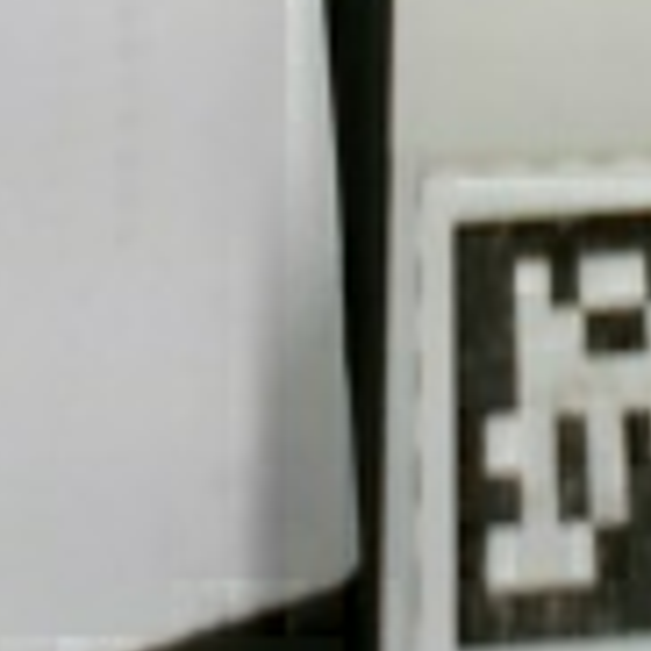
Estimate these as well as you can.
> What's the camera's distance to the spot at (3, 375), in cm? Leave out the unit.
13.0
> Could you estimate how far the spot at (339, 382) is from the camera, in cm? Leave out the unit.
12.2
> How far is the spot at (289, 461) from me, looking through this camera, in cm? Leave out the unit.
12.0
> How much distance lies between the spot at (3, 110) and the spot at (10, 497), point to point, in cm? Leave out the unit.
3.0
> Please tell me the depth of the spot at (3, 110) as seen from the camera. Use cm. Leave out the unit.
14.2
